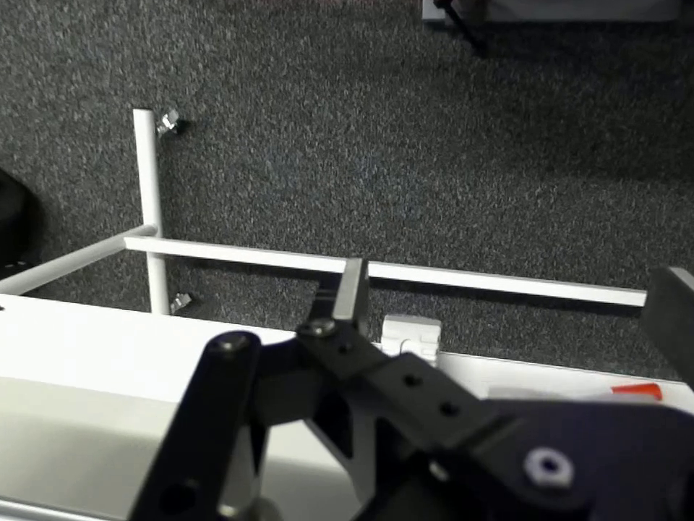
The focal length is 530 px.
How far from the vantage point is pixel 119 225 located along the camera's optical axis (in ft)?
4.364

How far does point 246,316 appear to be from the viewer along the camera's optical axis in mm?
1345

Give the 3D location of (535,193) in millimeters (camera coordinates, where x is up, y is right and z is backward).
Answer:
(140, 393, -1074)

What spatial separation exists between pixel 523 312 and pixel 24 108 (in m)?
1.228

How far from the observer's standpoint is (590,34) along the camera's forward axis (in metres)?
0.964

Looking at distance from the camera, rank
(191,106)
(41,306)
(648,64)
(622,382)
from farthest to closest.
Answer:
(191,106), (648,64), (41,306), (622,382)

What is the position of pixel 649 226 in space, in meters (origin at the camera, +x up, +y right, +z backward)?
(0.071, 0.623, -1.041)

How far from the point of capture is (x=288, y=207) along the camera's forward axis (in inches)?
48.07

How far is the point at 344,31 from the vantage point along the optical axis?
1.058m

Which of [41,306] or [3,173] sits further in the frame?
[3,173]

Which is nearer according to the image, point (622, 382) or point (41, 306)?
point (622, 382)

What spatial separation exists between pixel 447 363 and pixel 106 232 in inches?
42.33

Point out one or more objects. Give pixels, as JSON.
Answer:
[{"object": "duster", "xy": [412, 333]}]

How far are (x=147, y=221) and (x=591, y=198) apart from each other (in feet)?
3.110

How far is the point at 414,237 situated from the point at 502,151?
0.265m

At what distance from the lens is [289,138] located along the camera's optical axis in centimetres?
116.3

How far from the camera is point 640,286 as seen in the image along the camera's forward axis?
1.081m

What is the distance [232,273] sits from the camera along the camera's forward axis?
131.3cm
